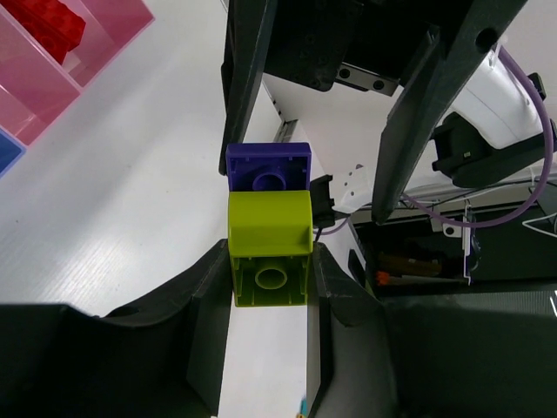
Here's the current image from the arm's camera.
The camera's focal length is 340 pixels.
* **point x=391, y=153 z distance from camera (mm):** 150
* **point x=238, y=248 z distance from camera (mm):** 129
* **point x=459, y=139 z distance from camera (mm):** 432
* **point x=465, y=79 z distance from camera (mm):** 132
* **point x=232, y=191 z distance from camera (mm):** 141
* **point x=283, y=161 z distance from camera (mm):** 135
